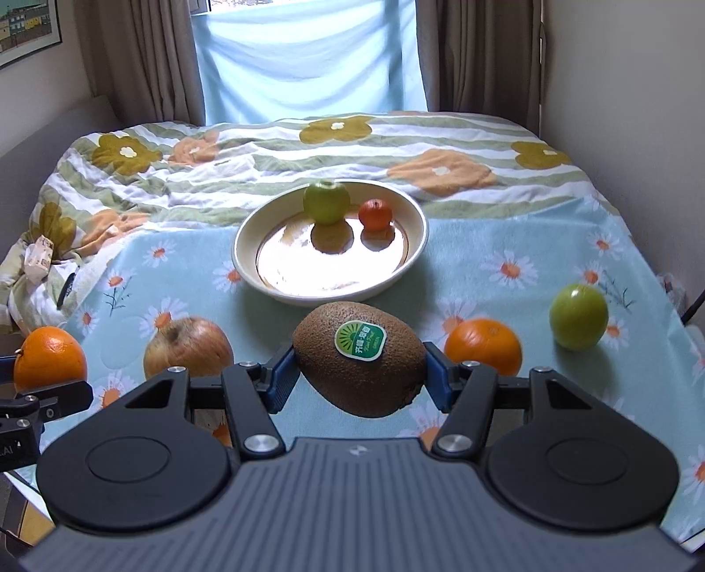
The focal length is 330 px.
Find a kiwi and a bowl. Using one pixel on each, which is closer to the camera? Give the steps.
Kiwi: at (375, 388), depth ≈ 11.2 cm
Bowl: at (297, 261), depth ≈ 33.7 cm
Comparison: 11.2 < 33.7
Closer to the camera: kiwi
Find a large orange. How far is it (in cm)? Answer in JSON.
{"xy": [483, 340], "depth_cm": 20.5}
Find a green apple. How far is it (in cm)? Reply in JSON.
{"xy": [578, 314], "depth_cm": 21.3}
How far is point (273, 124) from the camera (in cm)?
115.5
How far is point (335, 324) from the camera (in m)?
0.124
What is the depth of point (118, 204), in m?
0.897
